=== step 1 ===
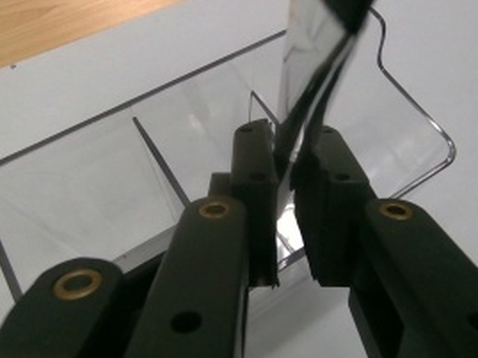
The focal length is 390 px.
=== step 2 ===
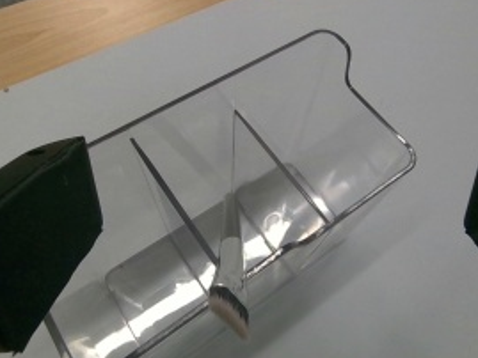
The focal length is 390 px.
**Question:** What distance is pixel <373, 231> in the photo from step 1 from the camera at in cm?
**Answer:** 7.3 cm

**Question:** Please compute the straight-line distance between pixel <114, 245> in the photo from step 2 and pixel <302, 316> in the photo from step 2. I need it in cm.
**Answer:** 10.6 cm

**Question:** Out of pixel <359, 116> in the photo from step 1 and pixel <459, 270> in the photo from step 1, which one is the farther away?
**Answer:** pixel <359, 116> in the photo from step 1

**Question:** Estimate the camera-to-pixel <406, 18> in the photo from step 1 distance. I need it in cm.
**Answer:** 26.6 cm

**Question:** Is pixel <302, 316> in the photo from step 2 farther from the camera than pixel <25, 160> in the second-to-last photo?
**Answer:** yes

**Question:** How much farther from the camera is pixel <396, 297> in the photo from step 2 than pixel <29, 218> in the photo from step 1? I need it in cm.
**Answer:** 8.4 cm

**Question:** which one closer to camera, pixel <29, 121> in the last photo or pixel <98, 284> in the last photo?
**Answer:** pixel <98, 284> in the last photo

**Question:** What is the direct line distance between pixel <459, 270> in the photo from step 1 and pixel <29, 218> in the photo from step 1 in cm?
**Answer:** 11.1 cm

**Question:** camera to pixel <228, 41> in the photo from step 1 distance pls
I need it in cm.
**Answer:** 25.4 cm

